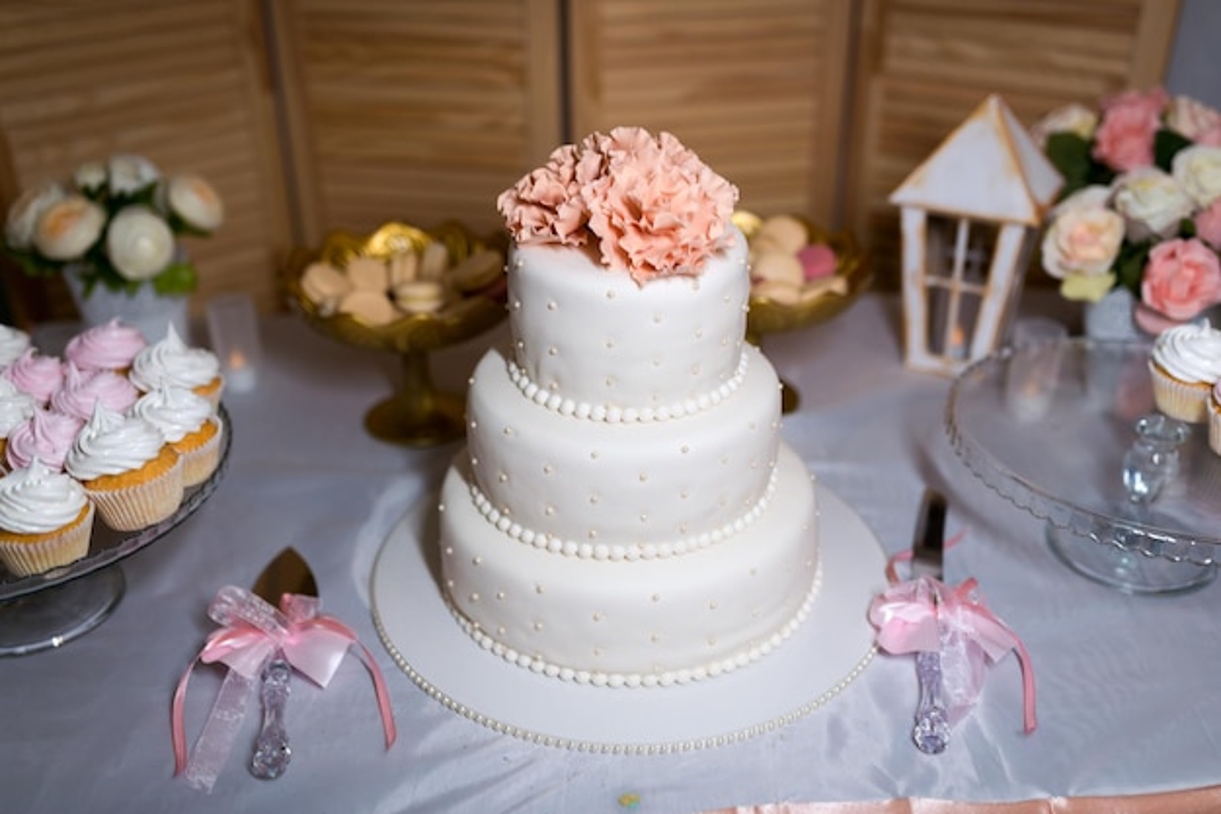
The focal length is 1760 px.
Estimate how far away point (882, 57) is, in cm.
215.7
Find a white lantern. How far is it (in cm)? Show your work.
Pixel: (970, 237)
Endpoints: (935, 371), (1003, 102)
Size in the image = √((1003 - 935)² + (371 - 102)²) = 277 px
True size ≈ 26.6 cm
Depth = focal length · true size / size in the image = 1760 · 26.6 / 277 = 169.0 cm
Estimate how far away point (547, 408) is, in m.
1.298
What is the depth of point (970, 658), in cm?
133.5
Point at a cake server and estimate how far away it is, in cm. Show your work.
Pixel: (931, 660)
Endpoints: (929, 488), (931, 754)
Size in the image = √((931 - 929)² + (754 - 488)²) = 266 px
True size ≈ 20.1 cm
Depth = focal length · true size / size in the image = 1760 · 20.1 / 266 = 133.0 cm
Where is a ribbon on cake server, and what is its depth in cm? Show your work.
Pixel: (248, 662)
Endpoints: (172, 734), (334, 617)
Size in the image = √((334 - 172)² + (734 - 617)²) = 200 px
True size ≈ 15.1 cm
Depth = focal length · true size / size in the image = 1760 · 15.1 / 200 = 132.9 cm
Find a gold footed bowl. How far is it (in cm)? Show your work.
Pixel: (402, 317)
Endpoints: (373, 233), (451, 440)
Size in the image = √((451 - 373)² + (440 - 233)²) = 221 px
True size ≈ 20.4 cm
Depth = focal length · true size / size in the image = 1760 · 20.4 / 221 = 162.5 cm
